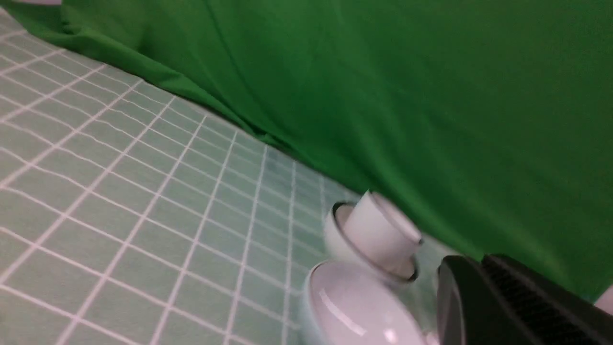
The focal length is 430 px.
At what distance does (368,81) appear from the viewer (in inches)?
24.49

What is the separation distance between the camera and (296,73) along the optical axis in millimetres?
612

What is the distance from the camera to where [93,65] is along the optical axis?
0.54 meters

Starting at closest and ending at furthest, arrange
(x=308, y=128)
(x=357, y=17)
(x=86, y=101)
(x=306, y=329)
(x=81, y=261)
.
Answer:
(x=81, y=261), (x=306, y=329), (x=86, y=101), (x=357, y=17), (x=308, y=128)

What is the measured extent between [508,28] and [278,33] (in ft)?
1.05

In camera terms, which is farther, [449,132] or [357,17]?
[449,132]

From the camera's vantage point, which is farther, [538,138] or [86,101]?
[538,138]

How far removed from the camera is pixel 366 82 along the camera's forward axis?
2.044ft

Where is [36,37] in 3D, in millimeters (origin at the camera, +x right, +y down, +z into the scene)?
(-328, -170, 523)

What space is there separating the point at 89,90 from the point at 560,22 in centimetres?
62.1

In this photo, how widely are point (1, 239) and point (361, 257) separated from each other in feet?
0.92

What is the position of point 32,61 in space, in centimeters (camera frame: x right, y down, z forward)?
(-29.9, -12.6, 46.9)

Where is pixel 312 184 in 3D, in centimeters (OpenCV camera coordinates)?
(0.6, 0.9, 62.0)

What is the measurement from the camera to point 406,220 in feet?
1.57

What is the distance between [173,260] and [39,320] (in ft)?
0.36

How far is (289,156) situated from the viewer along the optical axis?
0.65 metres

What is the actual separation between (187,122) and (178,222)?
0.21m

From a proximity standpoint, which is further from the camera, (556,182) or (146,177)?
(556,182)

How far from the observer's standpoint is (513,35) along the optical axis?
0.61 metres

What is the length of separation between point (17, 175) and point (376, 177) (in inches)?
19.19

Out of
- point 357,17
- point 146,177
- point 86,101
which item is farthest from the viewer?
point 357,17

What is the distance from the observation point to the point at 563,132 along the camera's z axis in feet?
2.25

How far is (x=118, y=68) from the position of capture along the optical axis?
569 mm
